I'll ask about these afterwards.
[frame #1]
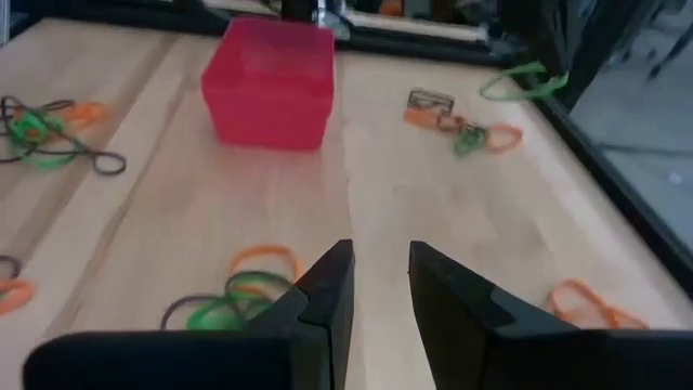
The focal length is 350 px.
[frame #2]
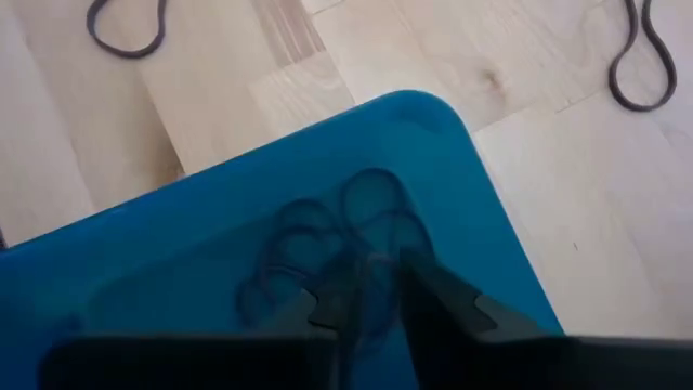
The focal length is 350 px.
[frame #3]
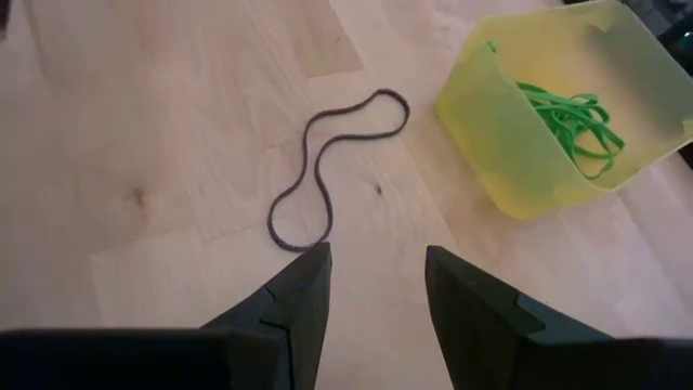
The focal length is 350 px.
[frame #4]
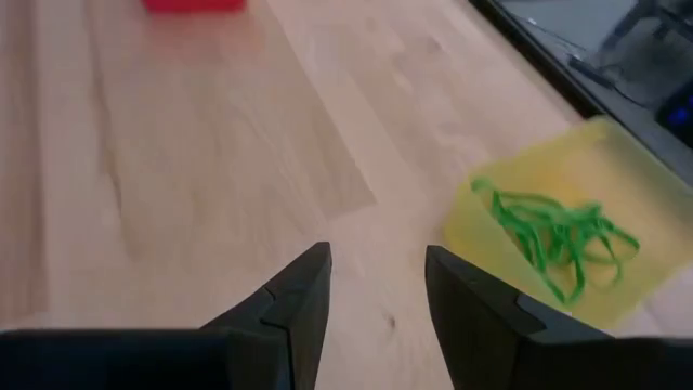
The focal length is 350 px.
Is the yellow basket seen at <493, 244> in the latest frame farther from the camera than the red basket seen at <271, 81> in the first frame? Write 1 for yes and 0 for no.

0

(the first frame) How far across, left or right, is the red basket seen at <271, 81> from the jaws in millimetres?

left by 116mm

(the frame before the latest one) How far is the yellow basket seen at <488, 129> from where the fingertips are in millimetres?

153mm

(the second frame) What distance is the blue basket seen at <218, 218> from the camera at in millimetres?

112mm

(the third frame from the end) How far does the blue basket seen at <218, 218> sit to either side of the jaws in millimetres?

left by 52mm

